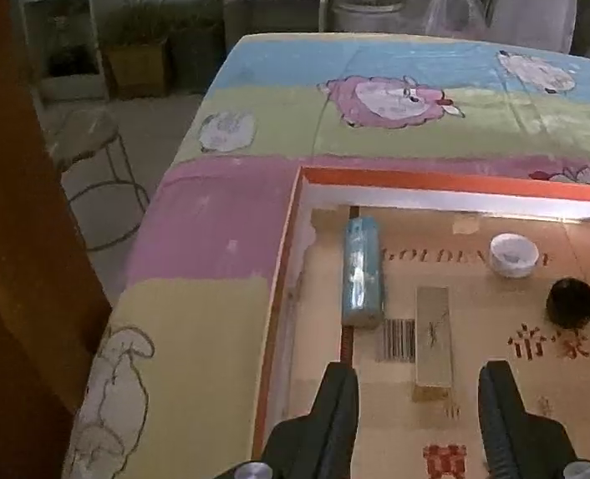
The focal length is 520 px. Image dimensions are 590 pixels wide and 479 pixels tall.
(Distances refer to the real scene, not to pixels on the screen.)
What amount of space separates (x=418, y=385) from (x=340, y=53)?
0.422m

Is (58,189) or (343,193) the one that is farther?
(343,193)

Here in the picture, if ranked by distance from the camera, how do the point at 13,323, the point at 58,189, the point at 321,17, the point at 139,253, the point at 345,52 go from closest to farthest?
1. the point at 13,323
2. the point at 58,189
3. the point at 139,253
4. the point at 345,52
5. the point at 321,17

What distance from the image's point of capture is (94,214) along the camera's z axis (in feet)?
4.505

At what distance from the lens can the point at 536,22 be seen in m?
1.255

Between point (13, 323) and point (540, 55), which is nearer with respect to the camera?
point (13, 323)

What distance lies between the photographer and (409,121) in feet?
1.427

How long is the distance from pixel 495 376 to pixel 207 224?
0.266 metres

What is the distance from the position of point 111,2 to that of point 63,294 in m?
1.808

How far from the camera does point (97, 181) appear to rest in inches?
58.41

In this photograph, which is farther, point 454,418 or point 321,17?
point 321,17

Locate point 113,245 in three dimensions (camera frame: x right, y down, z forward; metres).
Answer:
(-0.477, 0.015, 1.278)

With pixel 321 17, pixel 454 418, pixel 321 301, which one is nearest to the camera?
pixel 454 418

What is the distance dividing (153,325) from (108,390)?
4.8cm

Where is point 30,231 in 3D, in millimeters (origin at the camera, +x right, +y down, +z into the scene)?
(-128, -4, 222)

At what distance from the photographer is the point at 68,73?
6.106 feet

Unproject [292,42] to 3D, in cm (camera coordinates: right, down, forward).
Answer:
(-1.1, -23.2, 57.9)

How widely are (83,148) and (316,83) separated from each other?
844mm

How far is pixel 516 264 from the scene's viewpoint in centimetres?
28.5

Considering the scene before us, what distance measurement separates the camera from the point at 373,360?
25.8 centimetres

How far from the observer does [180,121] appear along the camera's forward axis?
170.6cm

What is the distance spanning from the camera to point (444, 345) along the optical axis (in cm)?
24.0

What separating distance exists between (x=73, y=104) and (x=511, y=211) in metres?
1.935
